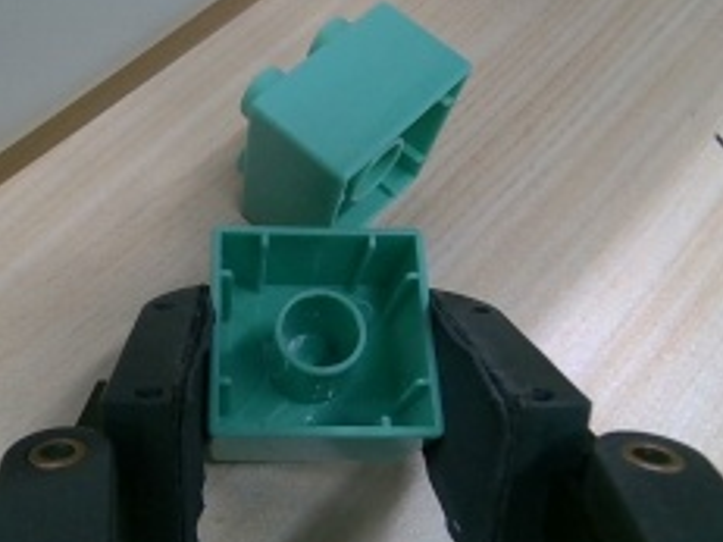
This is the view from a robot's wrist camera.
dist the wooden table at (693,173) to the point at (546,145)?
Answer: 0.031 metres
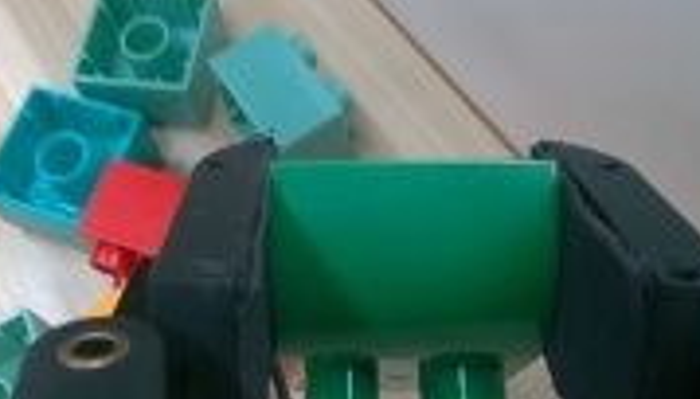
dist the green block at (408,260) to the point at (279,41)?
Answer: 0.127 metres
